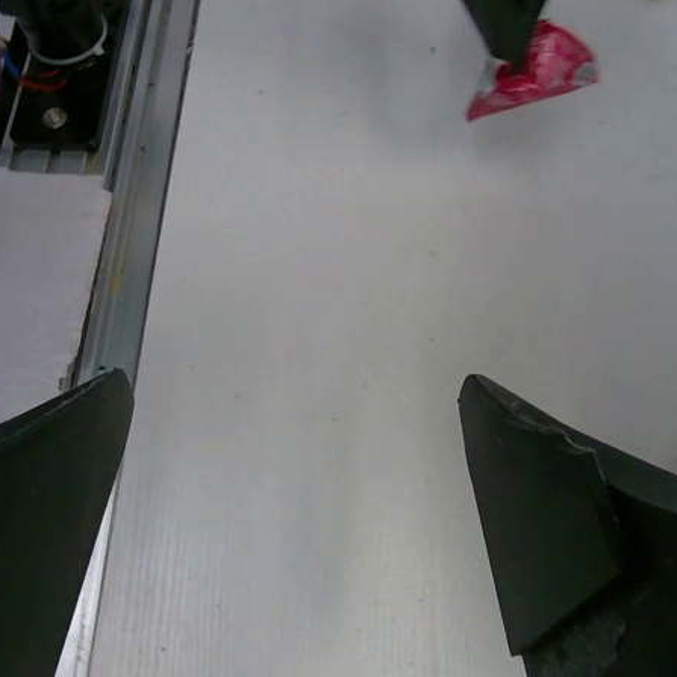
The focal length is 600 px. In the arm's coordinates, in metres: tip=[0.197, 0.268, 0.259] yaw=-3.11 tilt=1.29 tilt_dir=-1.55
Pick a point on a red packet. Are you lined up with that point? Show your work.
Red packet: at (559, 62)
Spot straight below the gripper: (294, 501)
Offset right in the picture ≈ 0.155 m
Offset up in the picture ≈ 0.242 m
Picture right, in the arm's axes = (cos(yaw), sin(yaw)) = (cos(-3.11), sin(-3.11)) = (-1.000, -0.032)
Picture up, in the arm's axes = (-sin(yaw), cos(yaw)) = (0.032, -1.000)
Move = offset right × picture right + offset up × picture up = 0.155 × (-1.000, -0.032) + 0.242 × (0.032, -1.000) = (-0.147, -0.247) m
New position = tip + move = (0.197, 0.268) + (-0.147, -0.247) = (0.050, 0.021) m
Length of the move = √((-0.147)² + (-0.247)²) = 0.287 m
Lined up (within 0.02 m)? 0.287 ≥ 0.02, so no
